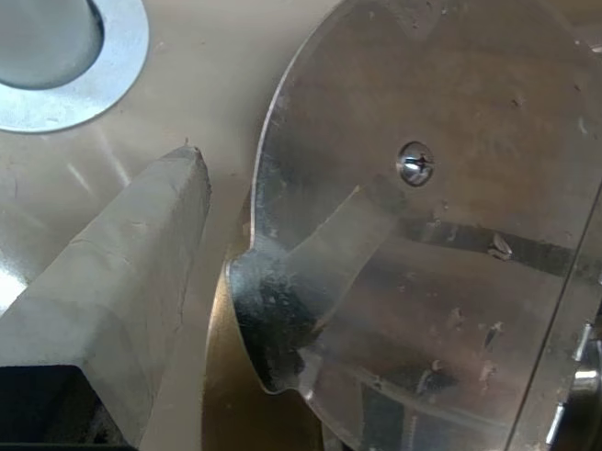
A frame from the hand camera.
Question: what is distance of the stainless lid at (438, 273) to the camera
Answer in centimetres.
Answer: 15.2 cm

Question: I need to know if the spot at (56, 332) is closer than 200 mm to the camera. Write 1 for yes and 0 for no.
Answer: 1

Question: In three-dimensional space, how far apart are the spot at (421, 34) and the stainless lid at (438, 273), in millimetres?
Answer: 61 mm

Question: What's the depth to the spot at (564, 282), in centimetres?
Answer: 17.2 cm

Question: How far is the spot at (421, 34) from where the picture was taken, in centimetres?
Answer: 14.6 cm

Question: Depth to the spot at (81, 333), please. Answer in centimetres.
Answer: 8.4 cm

